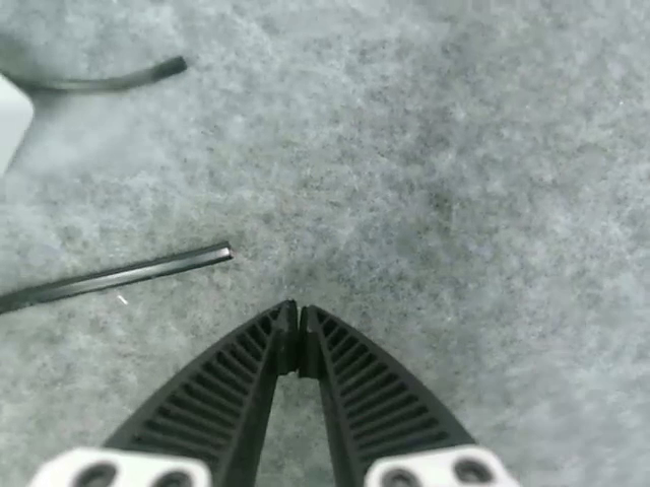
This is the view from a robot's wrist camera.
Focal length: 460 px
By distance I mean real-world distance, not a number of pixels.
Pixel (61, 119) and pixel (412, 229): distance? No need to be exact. 11 cm
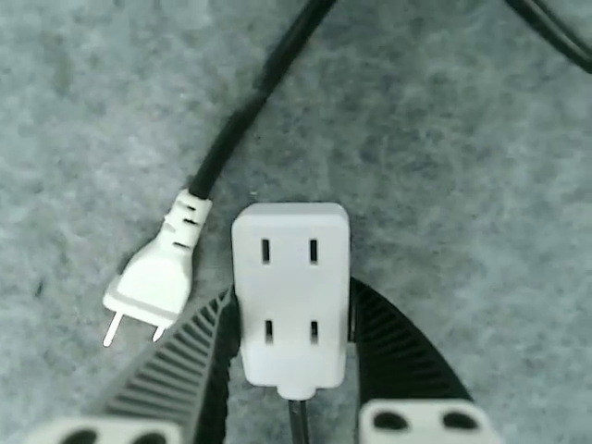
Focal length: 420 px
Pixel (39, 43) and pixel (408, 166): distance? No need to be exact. 10 cm
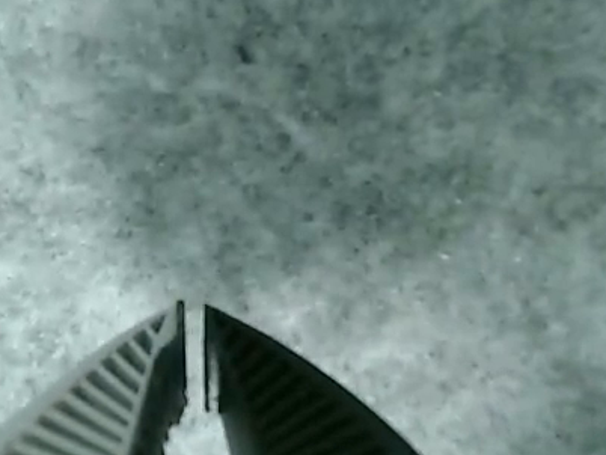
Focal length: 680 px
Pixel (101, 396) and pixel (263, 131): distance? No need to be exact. 5 cm
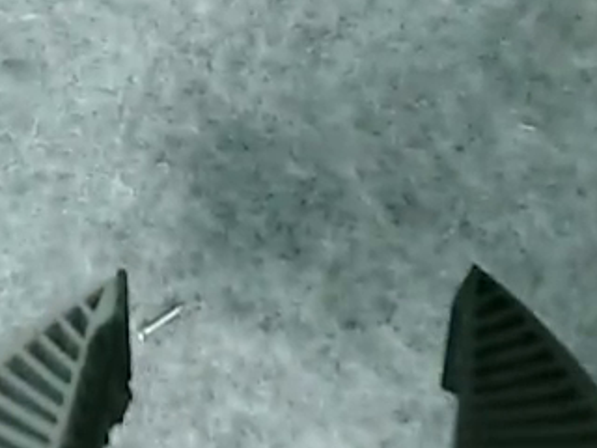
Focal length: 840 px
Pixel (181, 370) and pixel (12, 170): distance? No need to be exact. 5 cm
